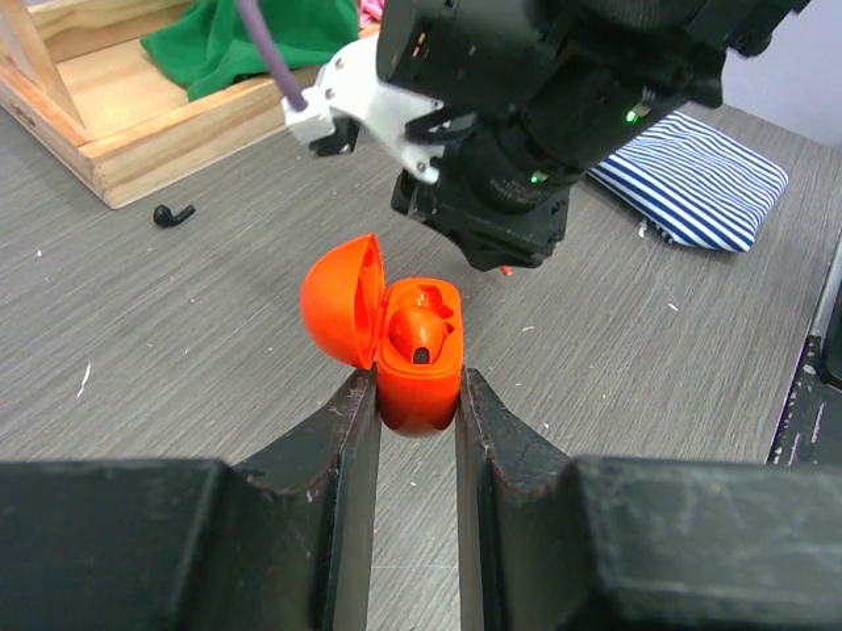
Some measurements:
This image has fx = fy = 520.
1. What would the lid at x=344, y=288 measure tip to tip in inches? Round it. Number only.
1
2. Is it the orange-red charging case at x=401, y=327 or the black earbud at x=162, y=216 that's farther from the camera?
black earbud
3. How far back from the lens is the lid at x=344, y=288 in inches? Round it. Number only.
4
